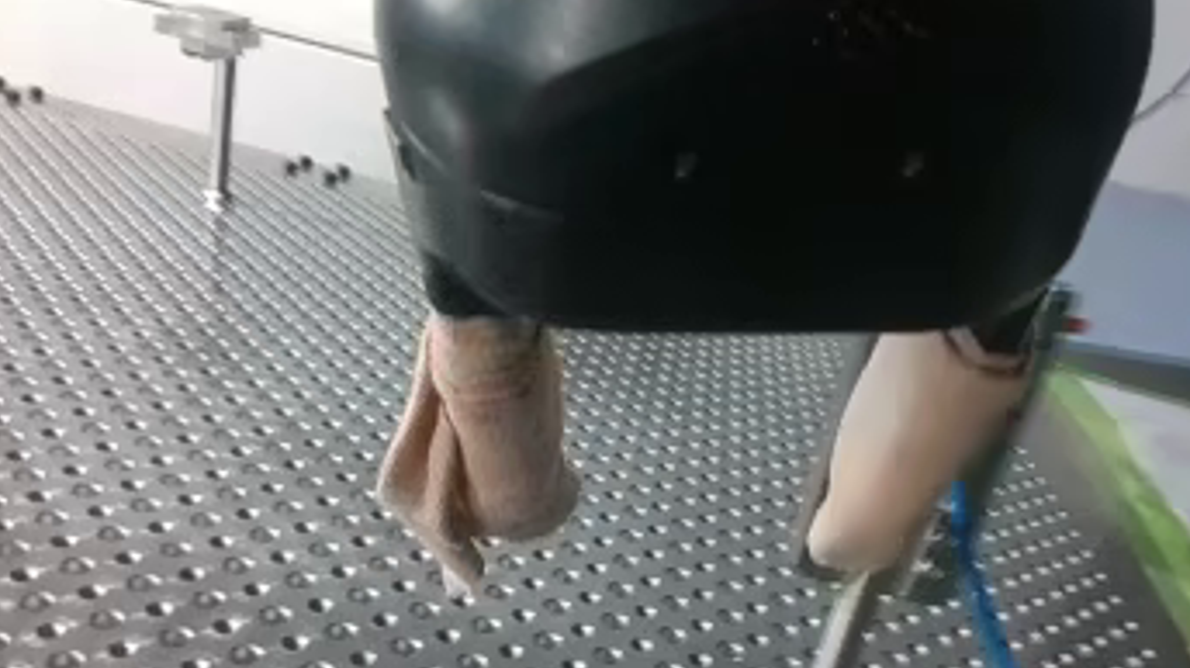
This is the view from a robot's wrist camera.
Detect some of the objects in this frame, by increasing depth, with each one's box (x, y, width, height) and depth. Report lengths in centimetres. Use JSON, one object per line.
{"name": "metal post", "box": [156, 7, 103, 204], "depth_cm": 59.4}
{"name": "metal rod", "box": [204, 59, 31, 149], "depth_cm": 67.8}

